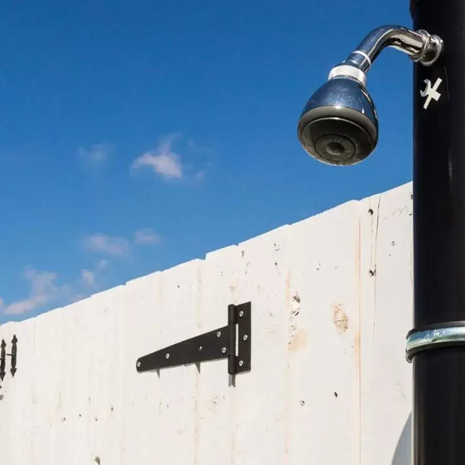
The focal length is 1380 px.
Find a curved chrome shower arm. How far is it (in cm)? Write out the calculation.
Pixel: (391, 39)
Opposite edges: (331, 69), (440, 38)
Apparent size = √((440 - 331)² + (69 - 38)²) = 113 px
True size ≈ 14.4 cm
Distance = focal length × true size / apparent size = 1380 × 14.4 / 113 = 175.9 cm
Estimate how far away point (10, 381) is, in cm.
372.1
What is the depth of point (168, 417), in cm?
293.5
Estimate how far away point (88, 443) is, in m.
3.260
